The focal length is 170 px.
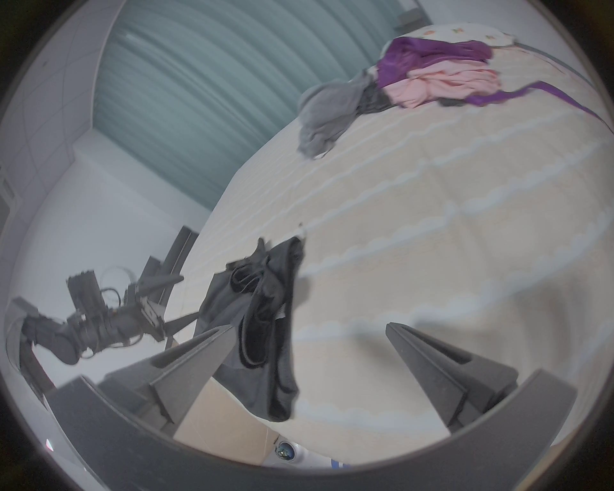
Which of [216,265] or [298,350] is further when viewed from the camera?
[216,265]

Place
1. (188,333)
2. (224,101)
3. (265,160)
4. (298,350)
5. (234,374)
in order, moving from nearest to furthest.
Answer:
(298,350), (234,374), (188,333), (265,160), (224,101)

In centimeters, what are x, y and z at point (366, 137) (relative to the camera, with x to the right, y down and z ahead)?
(11.7, -20.9, 27.6)

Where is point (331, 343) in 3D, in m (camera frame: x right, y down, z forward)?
(0.023, 0.092, 0.142)

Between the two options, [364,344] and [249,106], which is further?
[249,106]

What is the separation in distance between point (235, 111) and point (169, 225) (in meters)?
1.86

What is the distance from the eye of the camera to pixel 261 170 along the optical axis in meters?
0.70

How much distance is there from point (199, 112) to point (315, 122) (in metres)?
1.74

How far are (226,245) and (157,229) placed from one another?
2400 millimetres

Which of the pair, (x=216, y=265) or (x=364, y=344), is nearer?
(x=364, y=344)

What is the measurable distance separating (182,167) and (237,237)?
2.22m

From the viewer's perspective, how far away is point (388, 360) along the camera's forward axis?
4.08 inches

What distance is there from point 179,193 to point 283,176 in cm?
261.3

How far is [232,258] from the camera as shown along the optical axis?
0.40 metres

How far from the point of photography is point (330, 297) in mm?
171

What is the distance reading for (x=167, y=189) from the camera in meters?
1.97

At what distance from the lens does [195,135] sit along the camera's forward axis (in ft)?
4.61

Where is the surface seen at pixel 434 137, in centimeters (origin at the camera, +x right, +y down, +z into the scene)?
(17.8, -15.1, 16.9)

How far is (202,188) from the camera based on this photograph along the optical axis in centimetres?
207.6

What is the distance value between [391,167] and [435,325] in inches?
7.75

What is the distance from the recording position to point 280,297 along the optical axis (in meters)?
0.20

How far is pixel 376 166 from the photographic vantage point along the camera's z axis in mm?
219

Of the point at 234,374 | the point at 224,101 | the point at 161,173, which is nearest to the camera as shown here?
the point at 234,374
